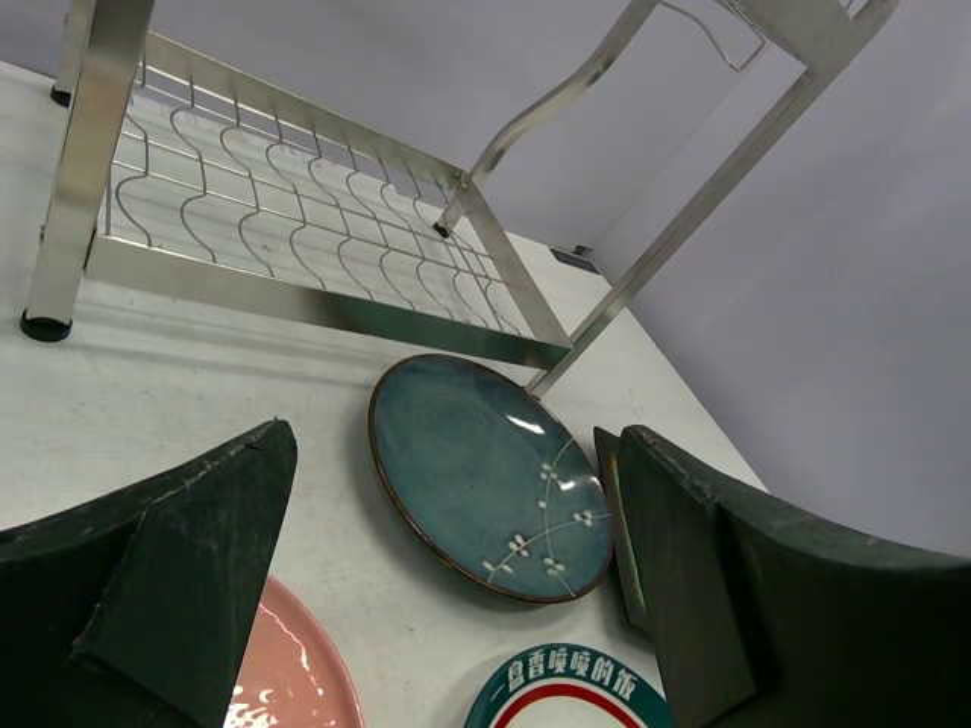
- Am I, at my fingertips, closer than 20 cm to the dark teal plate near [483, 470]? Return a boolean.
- false
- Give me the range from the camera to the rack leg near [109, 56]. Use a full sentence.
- In this image, the depth of the rack leg near [109, 56] is roughly 24.6 cm.
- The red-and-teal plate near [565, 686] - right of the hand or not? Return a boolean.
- true
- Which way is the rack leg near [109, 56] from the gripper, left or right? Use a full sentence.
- From the hand's current position, the rack leg near [109, 56] is to the left.
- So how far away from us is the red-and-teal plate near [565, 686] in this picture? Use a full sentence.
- The distance from the camera to the red-and-teal plate near [565, 686] comes out to 34.9 cm.
